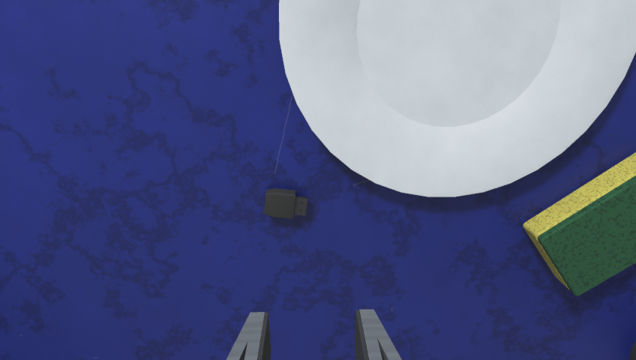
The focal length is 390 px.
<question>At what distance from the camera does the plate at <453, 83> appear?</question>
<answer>26.0 cm</answer>
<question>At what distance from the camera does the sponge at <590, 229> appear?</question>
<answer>27.8 cm</answer>
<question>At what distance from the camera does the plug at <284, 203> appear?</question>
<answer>27.9 cm</answer>
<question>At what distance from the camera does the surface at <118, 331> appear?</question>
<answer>32.4 cm</answer>
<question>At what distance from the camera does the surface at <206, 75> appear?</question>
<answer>25.6 cm</answer>
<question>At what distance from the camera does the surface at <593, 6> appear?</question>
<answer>24.1 cm</answer>
